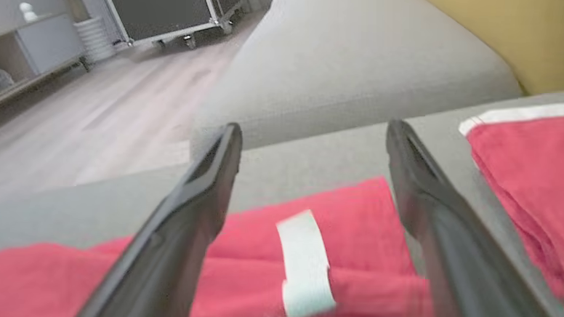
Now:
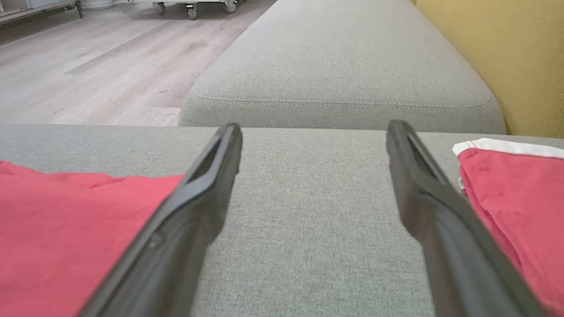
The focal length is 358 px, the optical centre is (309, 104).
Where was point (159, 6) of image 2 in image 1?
[159, 44]
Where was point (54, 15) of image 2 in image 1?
[62, 76]
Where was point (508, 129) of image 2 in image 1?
[523, 89]
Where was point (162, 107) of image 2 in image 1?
[178, 142]
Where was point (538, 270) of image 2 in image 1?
out of view
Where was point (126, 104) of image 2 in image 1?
[144, 146]
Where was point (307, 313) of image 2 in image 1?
out of view
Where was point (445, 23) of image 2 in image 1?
out of view
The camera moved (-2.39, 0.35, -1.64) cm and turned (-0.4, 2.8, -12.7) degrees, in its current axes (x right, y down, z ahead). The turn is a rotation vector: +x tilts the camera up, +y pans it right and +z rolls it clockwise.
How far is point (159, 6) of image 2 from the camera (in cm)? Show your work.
Match in image 1: (159, 44)
Lens distortion: small
Without the rotation = (159, 44) rotated by (0.4, -2.8, 12.7) degrees = (156, 6)
Shift in x = 156 - 159 = -3 px, too small to triangulate
Depth ≈ 292.6 cm
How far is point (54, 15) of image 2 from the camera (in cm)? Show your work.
Match in image 1: (62, 76)
Lens distortion: small
Without the rotation = (62, 76) rotated by (0.4, -2.8, 12.7) degrees = (48, 15)
Shift in x = 48 - 54 = -6 px, too small to triangulate
Depth ≈ 290.5 cm
